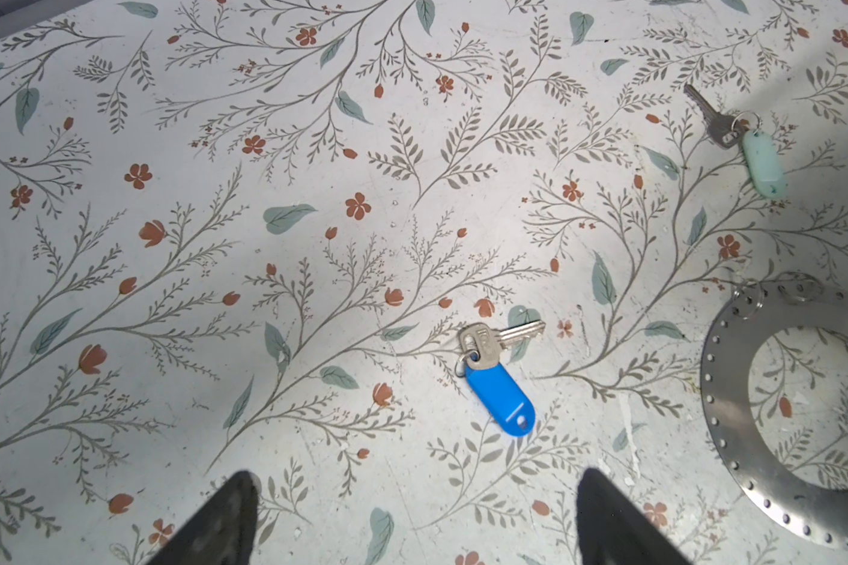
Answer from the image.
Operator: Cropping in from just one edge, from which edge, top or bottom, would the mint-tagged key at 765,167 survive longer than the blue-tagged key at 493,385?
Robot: Bottom.
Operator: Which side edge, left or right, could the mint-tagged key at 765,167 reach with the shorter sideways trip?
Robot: Right.
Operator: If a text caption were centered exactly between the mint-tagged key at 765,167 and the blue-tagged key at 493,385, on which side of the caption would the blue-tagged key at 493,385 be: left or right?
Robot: Left.
